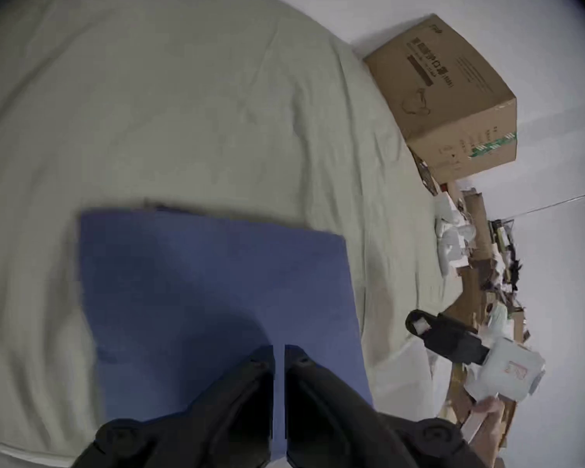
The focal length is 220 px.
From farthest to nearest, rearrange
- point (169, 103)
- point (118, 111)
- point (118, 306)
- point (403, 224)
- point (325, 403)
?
point (403, 224), point (169, 103), point (118, 111), point (118, 306), point (325, 403)

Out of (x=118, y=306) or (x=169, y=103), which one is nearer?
(x=118, y=306)

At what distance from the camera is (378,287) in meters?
0.295

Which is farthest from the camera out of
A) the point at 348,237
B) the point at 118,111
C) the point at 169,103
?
the point at 348,237

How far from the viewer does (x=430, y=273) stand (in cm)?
50.2

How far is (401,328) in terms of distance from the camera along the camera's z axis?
0.327 meters

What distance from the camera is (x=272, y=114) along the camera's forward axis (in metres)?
0.247

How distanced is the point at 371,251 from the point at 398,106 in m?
0.788

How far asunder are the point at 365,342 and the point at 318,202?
186mm

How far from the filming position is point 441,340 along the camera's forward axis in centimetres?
22.0

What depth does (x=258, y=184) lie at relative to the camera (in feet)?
0.666

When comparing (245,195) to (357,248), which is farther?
(357,248)

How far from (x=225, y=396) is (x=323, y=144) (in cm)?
30.8

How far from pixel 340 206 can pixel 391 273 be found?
149mm

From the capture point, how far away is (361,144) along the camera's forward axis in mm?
391

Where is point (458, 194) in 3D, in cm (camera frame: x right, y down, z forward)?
(112.0, -29.7, 121.7)

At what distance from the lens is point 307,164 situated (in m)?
0.260

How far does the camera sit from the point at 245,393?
0.209 ft

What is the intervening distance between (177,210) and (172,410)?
13.9 cm

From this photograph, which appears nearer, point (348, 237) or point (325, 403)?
point (325, 403)

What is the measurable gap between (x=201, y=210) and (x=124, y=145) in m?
0.084

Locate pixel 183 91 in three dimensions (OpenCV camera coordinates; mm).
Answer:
(-105, -147, 175)

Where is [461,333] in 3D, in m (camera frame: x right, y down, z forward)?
(0.208, 0.113, 0.197)
